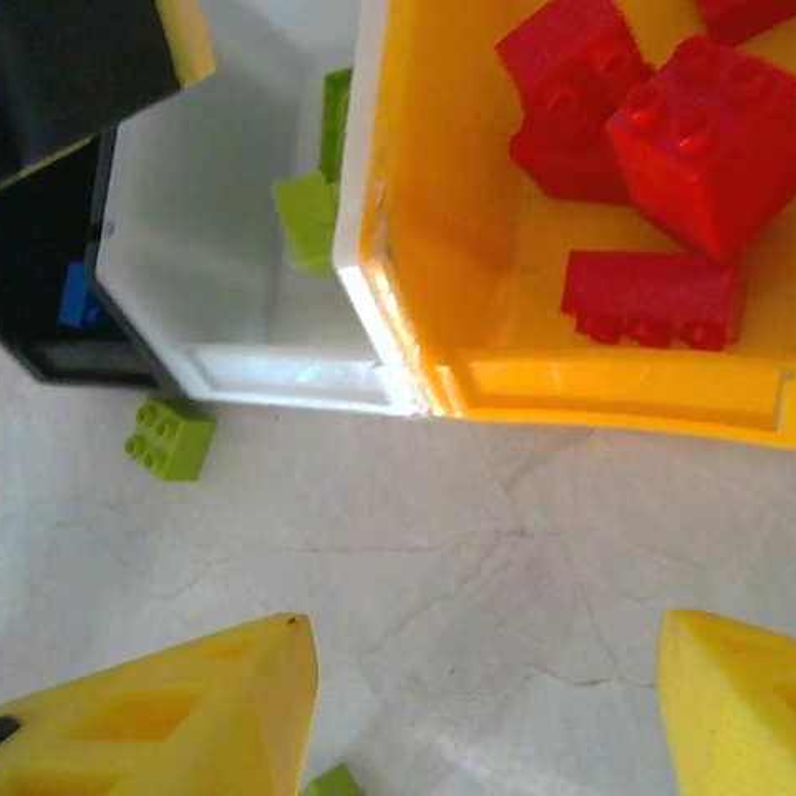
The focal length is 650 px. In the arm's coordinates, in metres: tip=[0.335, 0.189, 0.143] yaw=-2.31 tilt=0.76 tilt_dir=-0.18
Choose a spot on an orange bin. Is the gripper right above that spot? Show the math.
Orange bin: pixel (614, 398)
Going straight down, the gripper lands at: (668, 568)
Error right in the image ≈ -0.004 m
Error up in the image ≈ 0.049 m
Image right, in the arm's axes = (cos(yaw), sin(yaw)) = (cos(-2.31), sin(-2.31)) = (-0.674, -0.739)
Image up, in the arm's axes = (-sin(yaw), cos(yaw)) = (0.739, -0.674)
Move = error right · image right + error up · image up = -0.004 · (-0.674, -0.739) + 0.049 · (0.739, -0.674) = (0.039, -0.030) m
Target = tip + move = (0.335, 0.189) + (0.039, -0.030) = (0.374, 0.159) m
Distance to move = √(0.039² + (-0.030)²) = 0.049 m
Lined up (within 0.02 m)? 0.049 ≥ 0.02, so no
